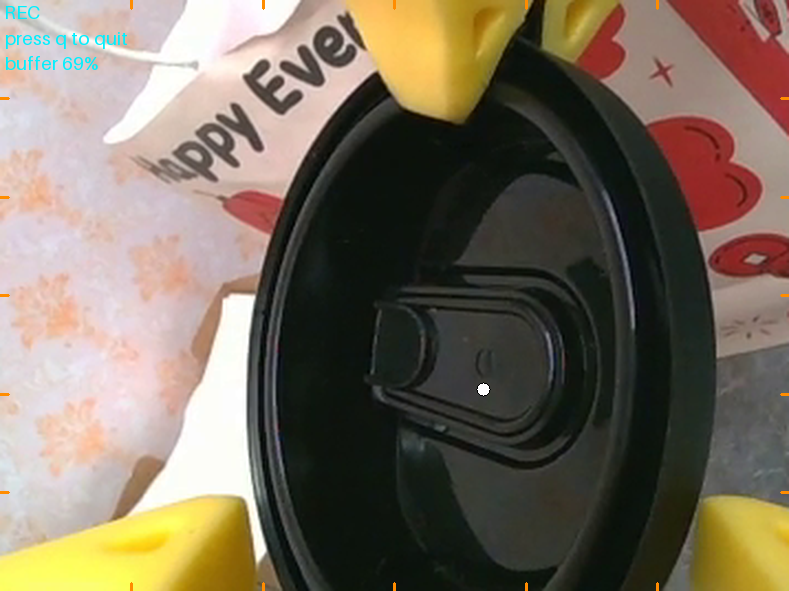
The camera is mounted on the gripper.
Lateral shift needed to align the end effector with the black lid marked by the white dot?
Something like 2 mm to the right.

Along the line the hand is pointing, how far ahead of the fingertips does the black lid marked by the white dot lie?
Close to 35 mm.

